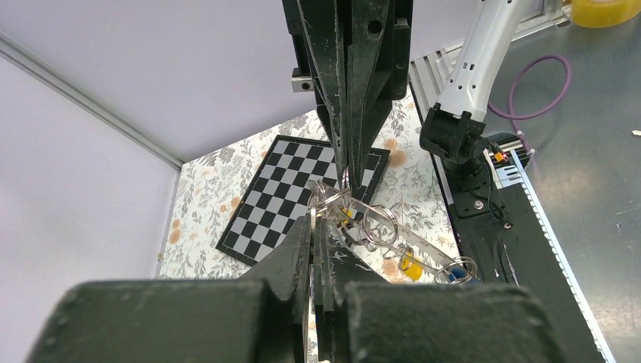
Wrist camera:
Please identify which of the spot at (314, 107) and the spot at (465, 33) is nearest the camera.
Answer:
spot at (465, 33)
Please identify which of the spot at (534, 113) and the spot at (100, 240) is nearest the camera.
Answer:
spot at (534, 113)
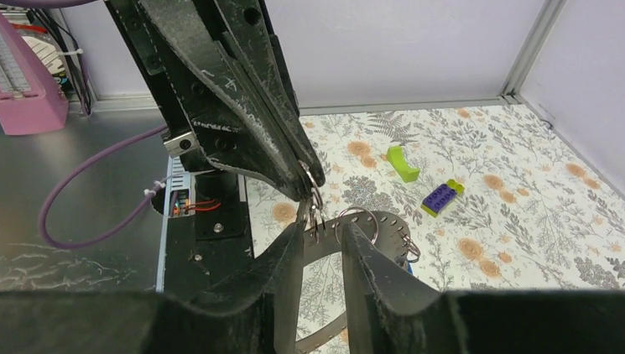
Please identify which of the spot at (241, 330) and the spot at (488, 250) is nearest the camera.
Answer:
spot at (241, 330)
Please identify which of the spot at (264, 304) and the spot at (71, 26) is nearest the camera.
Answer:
spot at (264, 304)
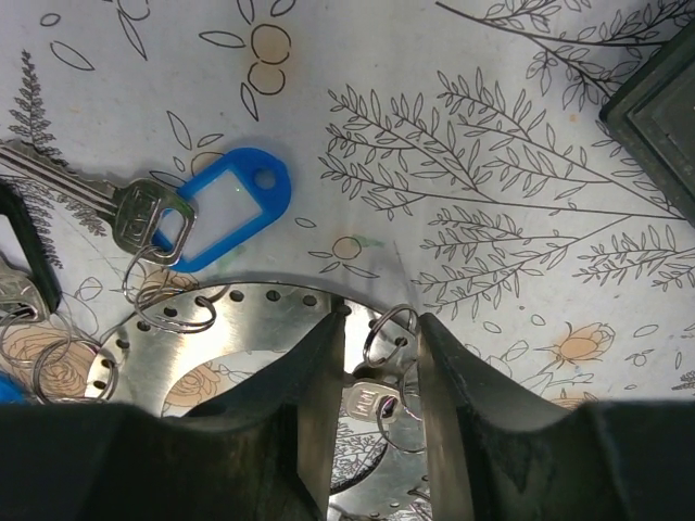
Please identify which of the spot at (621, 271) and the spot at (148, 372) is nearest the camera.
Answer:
spot at (621, 271)
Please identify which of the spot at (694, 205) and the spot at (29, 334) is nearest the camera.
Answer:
spot at (694, 205)
